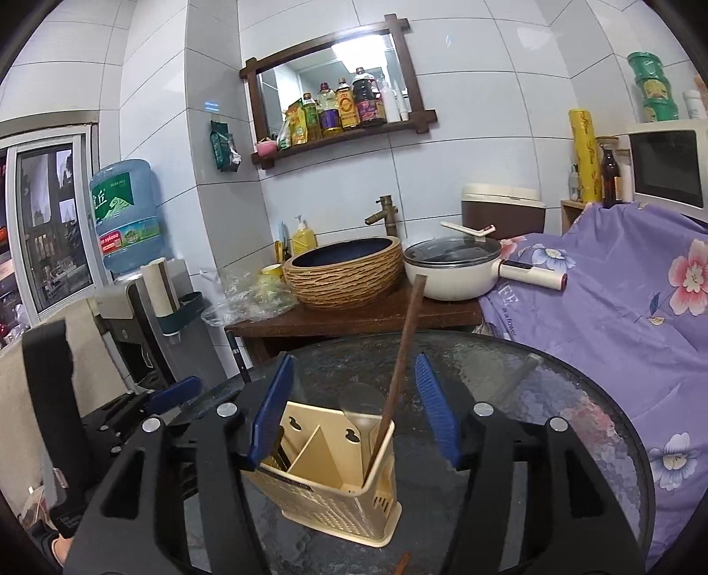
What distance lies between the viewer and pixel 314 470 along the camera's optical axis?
0.204 m

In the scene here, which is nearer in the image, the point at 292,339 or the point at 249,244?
the point at 292,339

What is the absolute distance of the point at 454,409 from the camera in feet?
0.270

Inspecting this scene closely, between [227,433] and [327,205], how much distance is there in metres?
1.097

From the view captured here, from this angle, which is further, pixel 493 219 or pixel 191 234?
pixel 191 234

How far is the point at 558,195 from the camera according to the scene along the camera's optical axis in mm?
848

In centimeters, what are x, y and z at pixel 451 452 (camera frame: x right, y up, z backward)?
(3.1, -5.3, -7.0)

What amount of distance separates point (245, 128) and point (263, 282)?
72.2 centimetres

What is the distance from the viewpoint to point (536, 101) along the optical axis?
2.389 ft

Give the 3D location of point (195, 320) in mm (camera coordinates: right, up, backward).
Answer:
(-597, -131, -901)

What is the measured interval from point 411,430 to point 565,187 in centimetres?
111.7

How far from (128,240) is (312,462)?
893 mm

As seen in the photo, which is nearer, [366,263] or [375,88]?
[366,263]

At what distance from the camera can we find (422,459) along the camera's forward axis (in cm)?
28.7

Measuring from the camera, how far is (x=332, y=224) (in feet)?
3.673

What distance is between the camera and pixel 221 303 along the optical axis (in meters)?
0.847

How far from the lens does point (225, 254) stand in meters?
0.888

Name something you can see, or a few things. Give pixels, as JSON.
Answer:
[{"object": "brown wooden chopstick", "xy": [401, 354]}]
